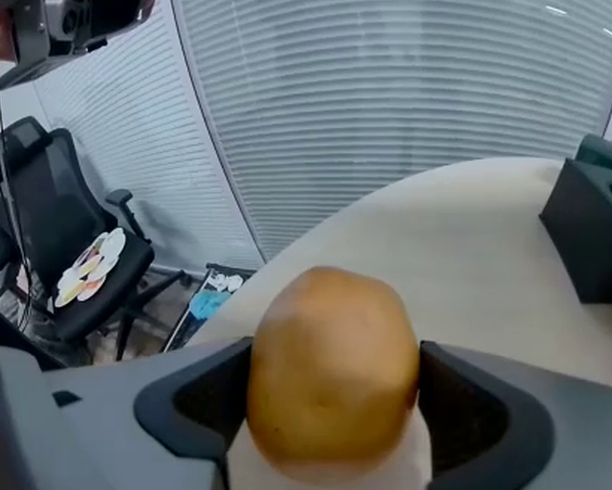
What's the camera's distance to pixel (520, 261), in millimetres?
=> 139 millimetres
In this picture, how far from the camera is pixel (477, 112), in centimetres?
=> 36.5 centimetres
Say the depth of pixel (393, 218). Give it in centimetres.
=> 21.1 centimetres
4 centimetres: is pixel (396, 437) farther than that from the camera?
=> Yep
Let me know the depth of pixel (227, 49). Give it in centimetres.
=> 43.1 centimetres
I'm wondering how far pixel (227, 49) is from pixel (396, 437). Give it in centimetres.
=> 69.4 centimetres
